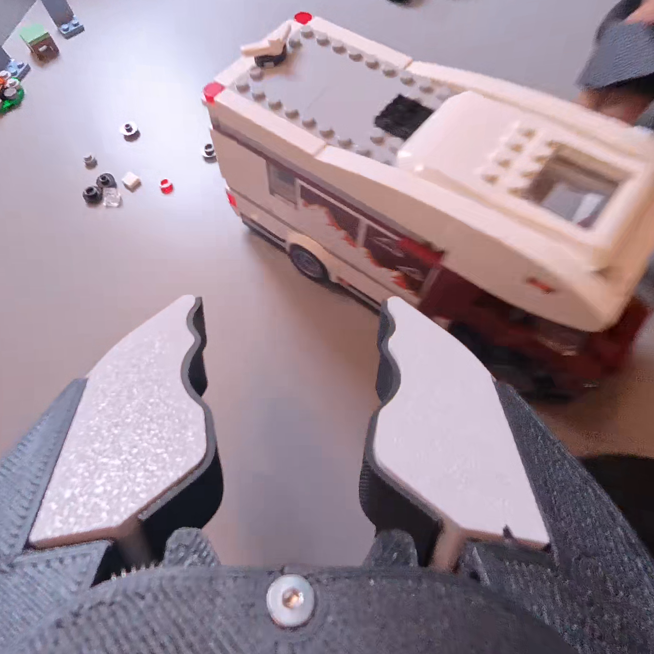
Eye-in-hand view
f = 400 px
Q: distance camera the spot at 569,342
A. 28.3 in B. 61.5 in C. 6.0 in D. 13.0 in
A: C
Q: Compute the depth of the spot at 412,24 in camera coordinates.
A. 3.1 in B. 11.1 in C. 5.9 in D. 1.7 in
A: B
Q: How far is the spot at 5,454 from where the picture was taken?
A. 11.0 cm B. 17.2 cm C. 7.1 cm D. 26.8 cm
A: B
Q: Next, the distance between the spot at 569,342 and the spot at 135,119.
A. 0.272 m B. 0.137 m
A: A
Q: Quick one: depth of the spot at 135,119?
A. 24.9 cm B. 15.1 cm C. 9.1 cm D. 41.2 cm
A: A
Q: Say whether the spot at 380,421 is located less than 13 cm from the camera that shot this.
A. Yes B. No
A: A
